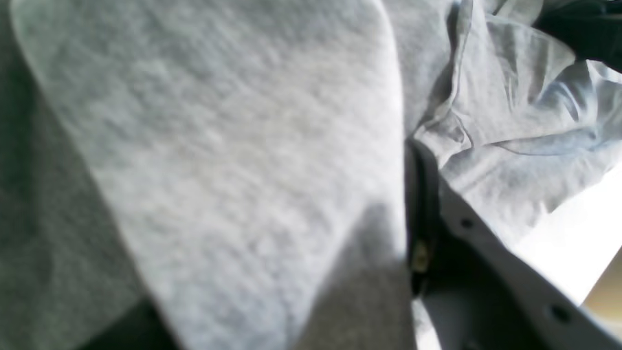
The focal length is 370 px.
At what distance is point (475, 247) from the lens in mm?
72

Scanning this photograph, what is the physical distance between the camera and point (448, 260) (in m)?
0.081

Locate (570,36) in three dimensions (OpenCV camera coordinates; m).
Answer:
(0.175, -0.095, 0.235)

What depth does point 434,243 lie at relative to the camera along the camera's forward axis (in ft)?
0.282

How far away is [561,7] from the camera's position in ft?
0.772

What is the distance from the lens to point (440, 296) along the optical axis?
85 millimetres

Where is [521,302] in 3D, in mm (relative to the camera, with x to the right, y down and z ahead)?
(35, 21, 57)

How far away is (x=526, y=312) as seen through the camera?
0.056m

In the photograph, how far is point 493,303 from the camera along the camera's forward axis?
0.064m

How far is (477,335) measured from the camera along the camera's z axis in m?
0.069

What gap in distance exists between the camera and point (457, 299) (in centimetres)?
7.8
